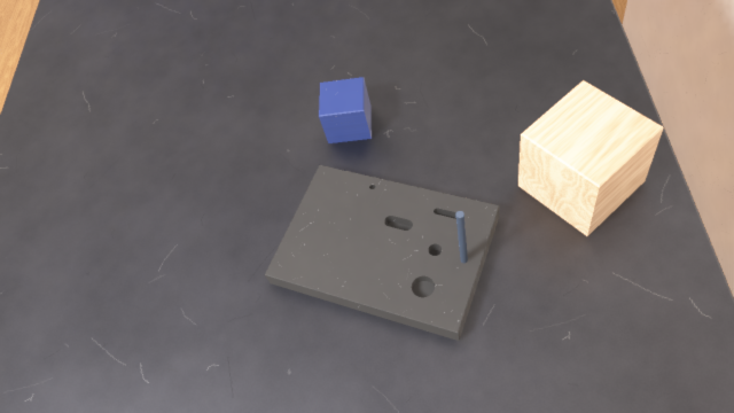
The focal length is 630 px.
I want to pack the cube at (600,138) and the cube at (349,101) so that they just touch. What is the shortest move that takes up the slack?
4.5 inches

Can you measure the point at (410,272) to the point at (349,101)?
5.4 inches

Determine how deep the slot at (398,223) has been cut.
0.3 inches

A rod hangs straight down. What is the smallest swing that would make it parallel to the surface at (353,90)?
90 degrees

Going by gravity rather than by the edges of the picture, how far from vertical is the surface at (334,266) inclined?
90 degrees

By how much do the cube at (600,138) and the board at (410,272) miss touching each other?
1.0 inches

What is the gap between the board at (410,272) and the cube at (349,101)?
1.1 inches

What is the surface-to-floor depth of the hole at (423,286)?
0.3 inches

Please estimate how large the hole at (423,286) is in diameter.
0.6 inches

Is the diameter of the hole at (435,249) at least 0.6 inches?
No

